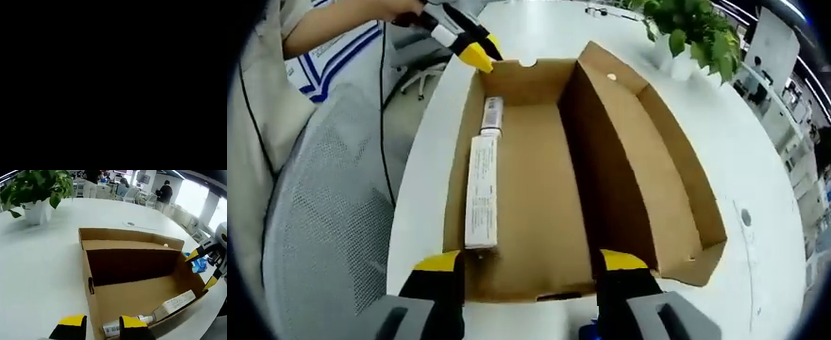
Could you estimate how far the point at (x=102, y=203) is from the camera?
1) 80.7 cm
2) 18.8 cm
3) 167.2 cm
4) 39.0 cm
1
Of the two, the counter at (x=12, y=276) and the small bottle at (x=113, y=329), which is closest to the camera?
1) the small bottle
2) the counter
1
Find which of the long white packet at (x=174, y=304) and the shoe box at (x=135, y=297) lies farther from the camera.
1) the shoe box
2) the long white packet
1
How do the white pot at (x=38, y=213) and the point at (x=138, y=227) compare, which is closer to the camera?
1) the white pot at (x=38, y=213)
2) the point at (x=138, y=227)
1
